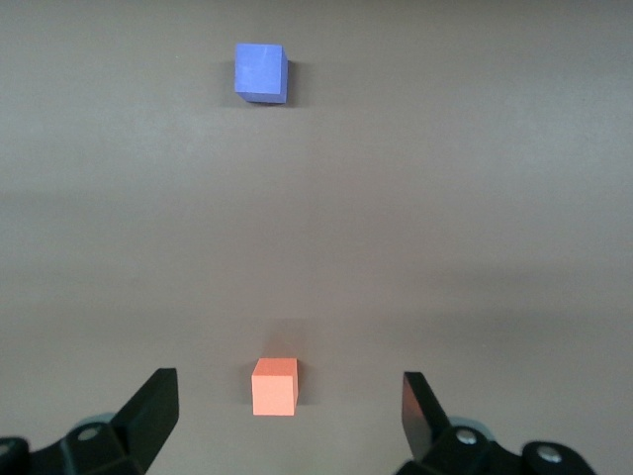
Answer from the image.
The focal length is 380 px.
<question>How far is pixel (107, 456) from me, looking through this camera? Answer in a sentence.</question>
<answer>Relative to the camera, pixel (107, 456) sits at a depth of 3.9 in.</answer>
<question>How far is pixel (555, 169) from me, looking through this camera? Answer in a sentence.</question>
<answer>Relative to the camera, pixel (555, 169) sits at a depth of 21.4 in.</answer>
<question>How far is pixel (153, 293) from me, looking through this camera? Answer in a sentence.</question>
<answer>Relative to the camera, pixel (153, 293) sits at a depth of 23.3 in.</answer>
